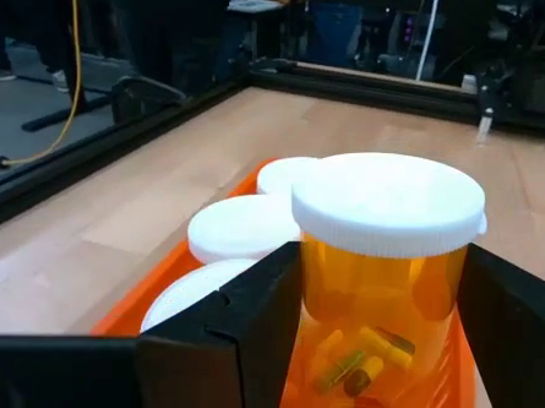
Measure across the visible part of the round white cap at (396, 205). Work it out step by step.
Real size ≈ 4.4 cm
Edges: (293, 196), (483, 214)
Size in the image = √((483 − 293)² + (214 − 196)²) = 191 px
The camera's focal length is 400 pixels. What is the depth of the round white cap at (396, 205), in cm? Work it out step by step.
Depth = focal length × real size / size in the image = 400 × 4.4 / 191 = 9.2 cm
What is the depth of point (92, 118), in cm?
237.9
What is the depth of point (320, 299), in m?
0.096
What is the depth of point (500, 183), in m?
0.352
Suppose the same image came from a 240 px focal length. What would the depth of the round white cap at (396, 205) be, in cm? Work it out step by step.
Depth = focal length × real size / size in the image = 240 × 4.4 / 191 = 5.5 cm
